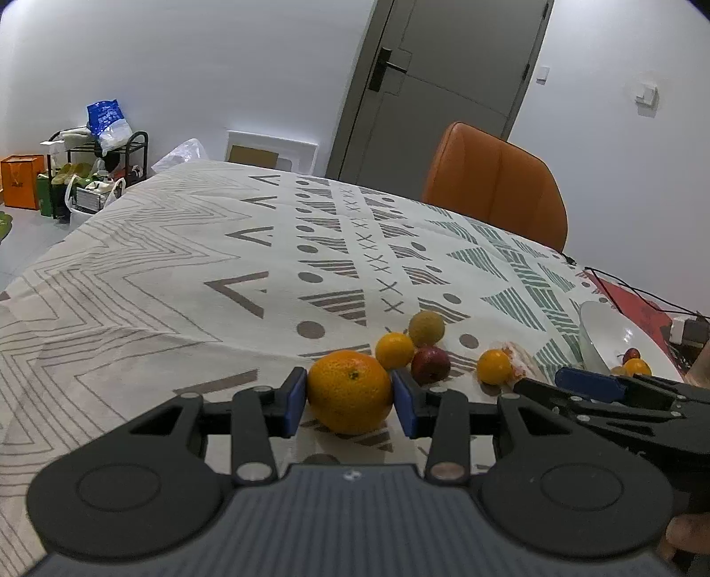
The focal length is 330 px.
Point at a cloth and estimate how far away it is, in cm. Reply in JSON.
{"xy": [220, 277], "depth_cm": 22.1}
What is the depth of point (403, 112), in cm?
144.8
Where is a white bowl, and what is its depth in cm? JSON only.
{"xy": [607, 333], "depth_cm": 30.5}
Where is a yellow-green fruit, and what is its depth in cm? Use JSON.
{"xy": [427, 327], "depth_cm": 22.2}
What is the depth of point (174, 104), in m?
1.285
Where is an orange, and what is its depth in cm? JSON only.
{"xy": [349, 385], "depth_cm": 13.1}
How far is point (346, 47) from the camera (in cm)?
123.3
